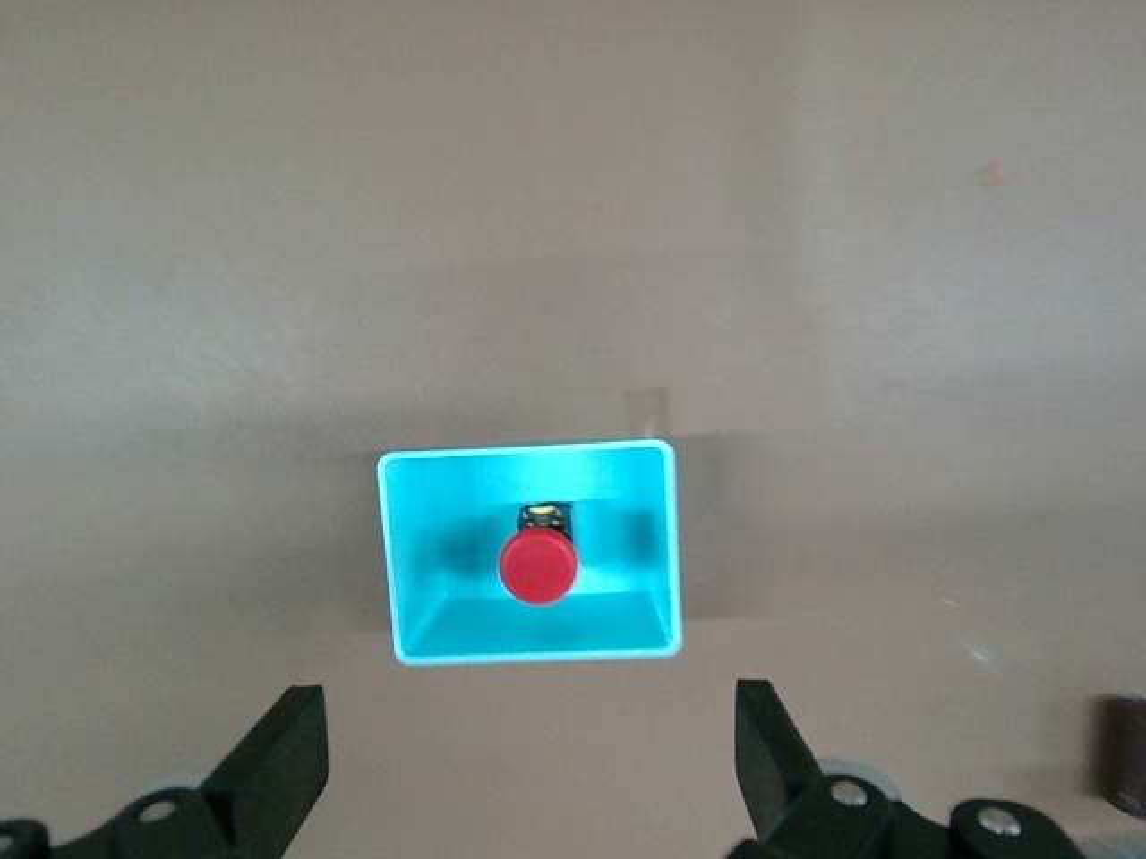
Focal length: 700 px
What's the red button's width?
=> 3.7 centimetres
